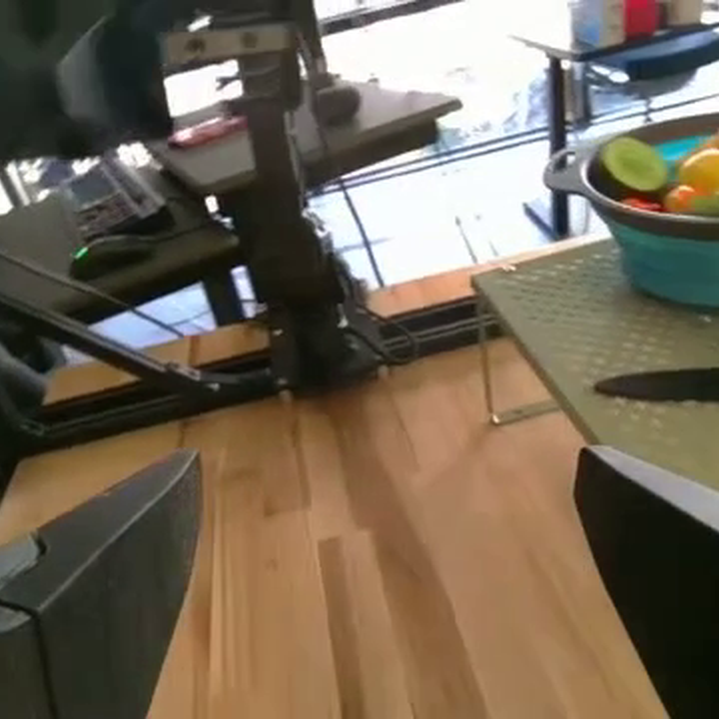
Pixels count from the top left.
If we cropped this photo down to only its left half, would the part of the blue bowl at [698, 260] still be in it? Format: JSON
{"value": "no"}
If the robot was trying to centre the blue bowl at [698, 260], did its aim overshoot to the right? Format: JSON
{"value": "no"}
